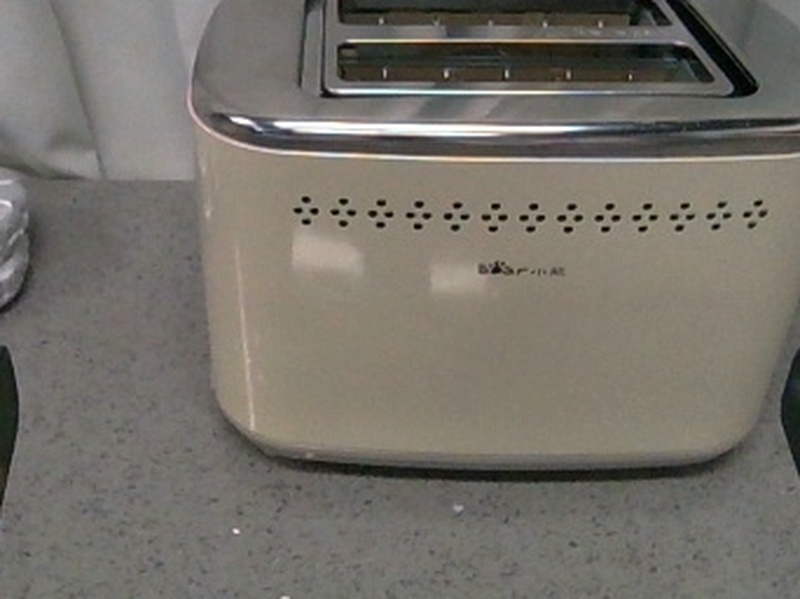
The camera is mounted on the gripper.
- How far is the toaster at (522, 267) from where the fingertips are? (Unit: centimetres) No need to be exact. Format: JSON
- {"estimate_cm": 25}
